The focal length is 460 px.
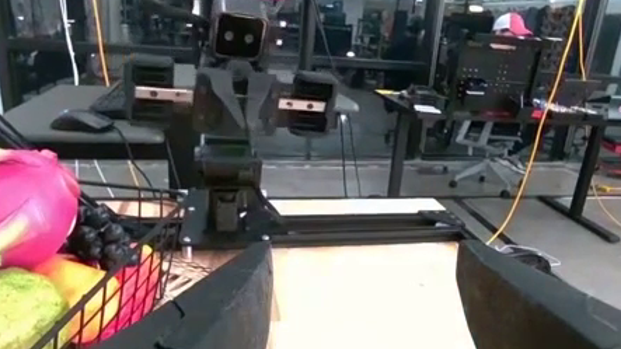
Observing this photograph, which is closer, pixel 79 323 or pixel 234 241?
pixel 79 323

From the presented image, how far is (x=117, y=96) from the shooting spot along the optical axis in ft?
3.847

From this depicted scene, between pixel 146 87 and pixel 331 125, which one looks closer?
pixel 146 87

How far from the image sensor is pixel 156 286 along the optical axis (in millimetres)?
474

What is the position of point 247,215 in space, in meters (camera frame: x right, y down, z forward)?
(-0.093, 0.061, 0.683)

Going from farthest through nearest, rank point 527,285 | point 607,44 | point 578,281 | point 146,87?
point 607,44, point 578,281, point 146,87, point 527,285

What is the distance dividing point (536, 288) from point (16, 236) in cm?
32.4

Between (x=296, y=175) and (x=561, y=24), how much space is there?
2444 mm

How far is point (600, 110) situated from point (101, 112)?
2.543m

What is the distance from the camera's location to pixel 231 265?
0.297 ft

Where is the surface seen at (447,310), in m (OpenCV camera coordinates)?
(0.165, 0.163, 0.535)

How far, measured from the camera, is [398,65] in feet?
11.860

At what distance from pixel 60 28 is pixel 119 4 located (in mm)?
447

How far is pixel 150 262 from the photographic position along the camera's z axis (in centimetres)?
44.0

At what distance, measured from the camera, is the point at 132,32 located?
11.149 ft

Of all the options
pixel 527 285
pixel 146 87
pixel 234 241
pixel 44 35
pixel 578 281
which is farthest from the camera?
pixel 44 35

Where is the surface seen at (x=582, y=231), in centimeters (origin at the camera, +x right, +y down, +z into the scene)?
(173.1, 36.6, 279.4)

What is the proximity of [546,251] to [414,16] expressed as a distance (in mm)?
2094

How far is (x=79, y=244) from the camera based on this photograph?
40.0cm

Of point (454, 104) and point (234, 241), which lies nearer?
point (234, 241)

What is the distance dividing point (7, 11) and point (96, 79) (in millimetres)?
684

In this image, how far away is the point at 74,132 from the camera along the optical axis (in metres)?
0.916

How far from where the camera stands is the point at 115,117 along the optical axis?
103.6cm
